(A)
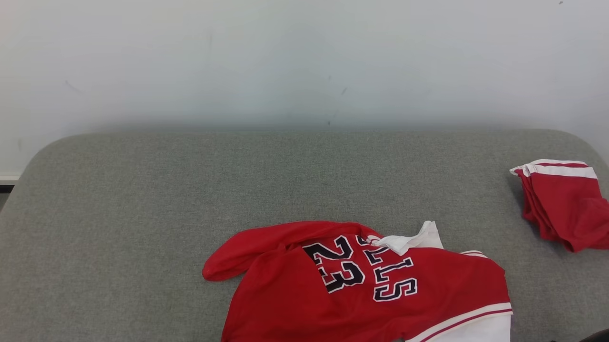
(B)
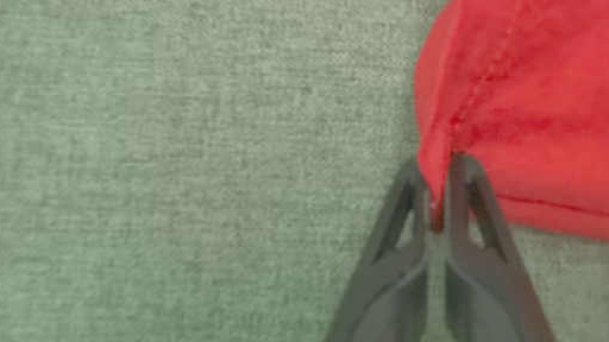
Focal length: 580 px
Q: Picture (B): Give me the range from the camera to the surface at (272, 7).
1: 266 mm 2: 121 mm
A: 2
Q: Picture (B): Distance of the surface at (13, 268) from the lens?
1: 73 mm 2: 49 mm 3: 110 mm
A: 3
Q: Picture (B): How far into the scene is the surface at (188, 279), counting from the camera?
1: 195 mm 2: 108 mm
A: 2
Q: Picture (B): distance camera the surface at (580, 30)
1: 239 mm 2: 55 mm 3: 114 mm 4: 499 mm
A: 3
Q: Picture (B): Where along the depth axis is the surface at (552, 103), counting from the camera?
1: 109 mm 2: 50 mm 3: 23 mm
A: 1
